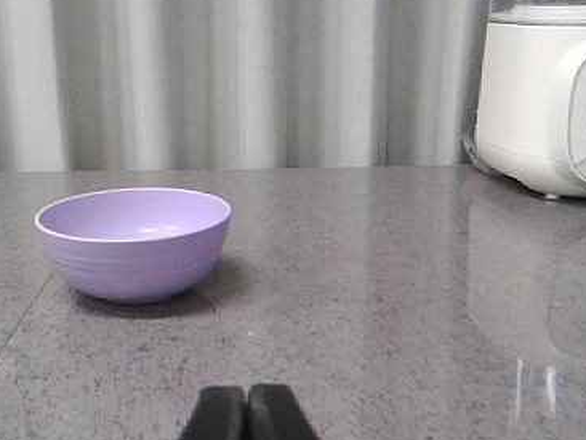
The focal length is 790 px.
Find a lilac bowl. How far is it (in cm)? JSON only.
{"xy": [128, 245], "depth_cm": 49.0}
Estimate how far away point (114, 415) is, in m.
0.406
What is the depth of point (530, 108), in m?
0.763
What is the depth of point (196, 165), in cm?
97.5
